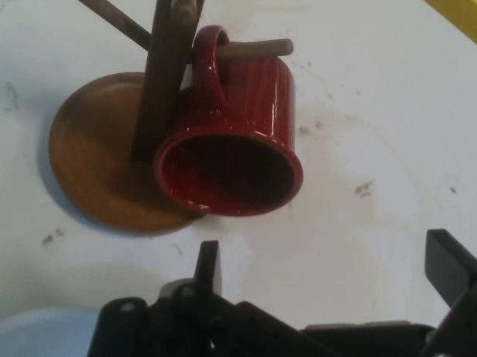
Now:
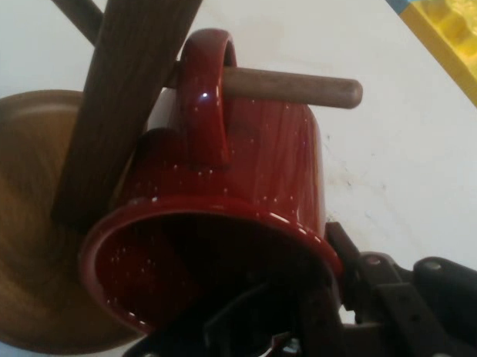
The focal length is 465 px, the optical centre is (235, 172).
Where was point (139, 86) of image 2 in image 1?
[173, 63]
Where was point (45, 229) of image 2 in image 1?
[129, 164]
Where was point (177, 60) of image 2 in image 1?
[192, 47]
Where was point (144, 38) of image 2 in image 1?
[172, 38]
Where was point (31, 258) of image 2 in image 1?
[125, 182]
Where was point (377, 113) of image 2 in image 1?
[350, 34]
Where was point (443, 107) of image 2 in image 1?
[409, 15]
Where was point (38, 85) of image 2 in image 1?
[96, 70]
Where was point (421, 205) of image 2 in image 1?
[394, 100]
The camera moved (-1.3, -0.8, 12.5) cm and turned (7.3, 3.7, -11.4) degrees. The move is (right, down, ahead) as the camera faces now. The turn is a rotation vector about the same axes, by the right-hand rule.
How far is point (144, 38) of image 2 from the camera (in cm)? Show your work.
In image 1: (172, 38)
Lens distortion: small
Corrected for the turn = (172, 38) rotated by (-7.3, -3.7, 11.4) degrees = (165, 87)
Disparity in y = 87 − 38 = 49 px
Pixels from centre = 87 − 172 = -85 px
Depth = (focal length × move down − pixels from centre × move ahead) / disparity = (465 × (-0.8) − (-85) × 12.5) / 49 = (-372 − (-1062.5)) / 49 = 690.5 / 49 = 14.1 cm
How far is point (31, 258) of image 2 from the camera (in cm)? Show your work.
In image 1: (125, 182)
Lens distortion: small
Corrected for the turn = (125, 182) rotated by (-7.3, -3.7, 11.4) degrees = (86, 216)
Disparity in x = 86 − 31 = 55 px
Pixels from centre = 86 − 235 = -149 px
Depth = (focal length × move right − pixels from centre × move ahead) / disparity = (465 × (-1.3) − (-149) × 12.5) / 55 = (-604.5 − (-1862.5)) / 55 = 1258 / 55 = 22.9 cm
